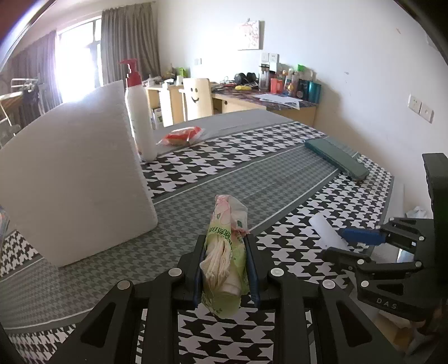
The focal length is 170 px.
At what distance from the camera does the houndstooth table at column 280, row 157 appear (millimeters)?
The depth is 315 millimeters.
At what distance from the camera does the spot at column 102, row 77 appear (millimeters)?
The depth is 2051 millimeters.
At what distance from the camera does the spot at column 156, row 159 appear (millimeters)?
The depth is 308 millimeters.
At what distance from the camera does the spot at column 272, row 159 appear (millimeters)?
The depth is 309 millimeters.
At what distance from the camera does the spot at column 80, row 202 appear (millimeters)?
The depth is 114 millimeters.
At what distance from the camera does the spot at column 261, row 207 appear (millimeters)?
The depth is 217 millimeters.
